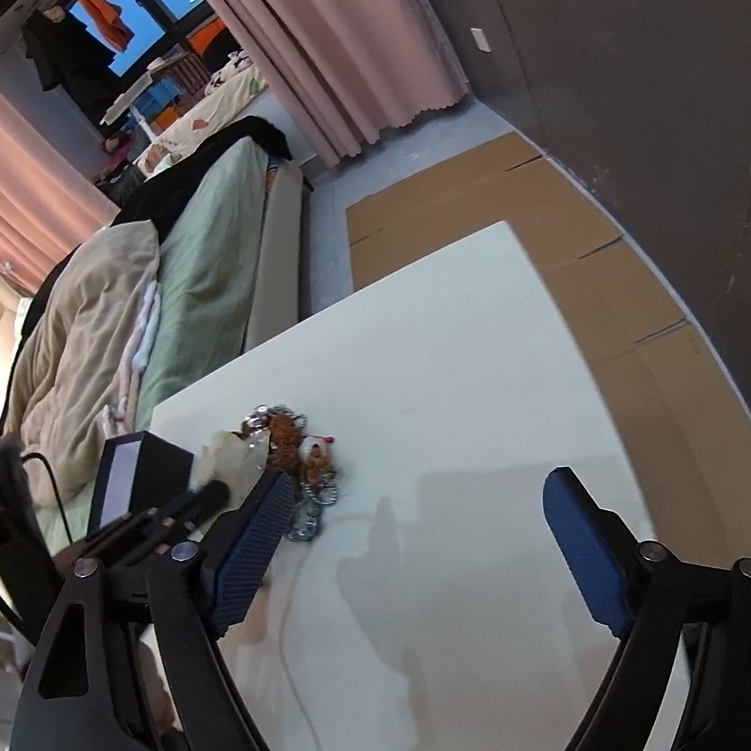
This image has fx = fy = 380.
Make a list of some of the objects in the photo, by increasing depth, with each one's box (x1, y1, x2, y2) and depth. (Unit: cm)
1. brown plush keychain: [235, 406, 339, 541]; 23.0 cm
2. black box: [87, 431, 194, 534]; 25.1 cm
3. bed: [35, 139, 303, 553]; 69.7 cm
4. bed: [132, 65, 266, 177]; 116.9 cm

